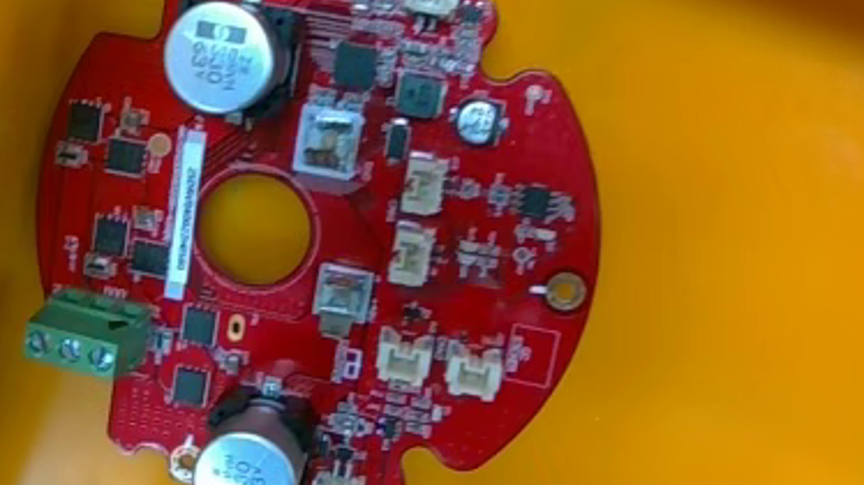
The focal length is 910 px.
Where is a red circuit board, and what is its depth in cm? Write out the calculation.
Location: (500, 227)
Endpoints: (39, 182), (595, 275)
Size in the image = sqrt((595 - 39)^2 + (275 - 182)^2) = 564 px
Real size ≈ 9.2 cm
Distance from the camera = focal length * real size / size in the image = 910 * 9.2 / 564 = 14.8 cm
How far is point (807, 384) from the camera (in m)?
0.162
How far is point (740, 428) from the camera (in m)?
0.164
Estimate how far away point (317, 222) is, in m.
0.146
